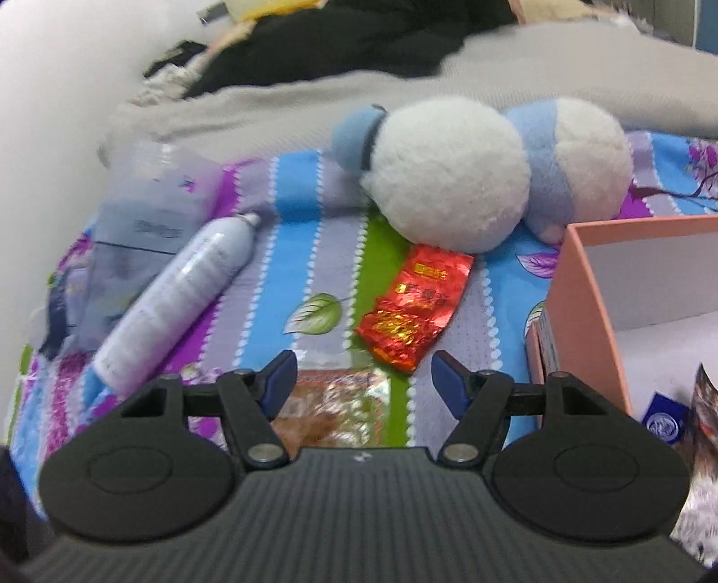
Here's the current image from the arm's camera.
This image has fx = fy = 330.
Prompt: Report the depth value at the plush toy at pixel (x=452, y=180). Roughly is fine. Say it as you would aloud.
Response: twenty-three centimetres

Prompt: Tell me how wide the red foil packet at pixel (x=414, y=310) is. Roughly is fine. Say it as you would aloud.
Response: five centimetres

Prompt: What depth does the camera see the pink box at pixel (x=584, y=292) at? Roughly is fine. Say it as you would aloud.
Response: twelve centimetres

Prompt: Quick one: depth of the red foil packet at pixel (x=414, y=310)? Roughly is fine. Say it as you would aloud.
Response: twenty-four centimetres

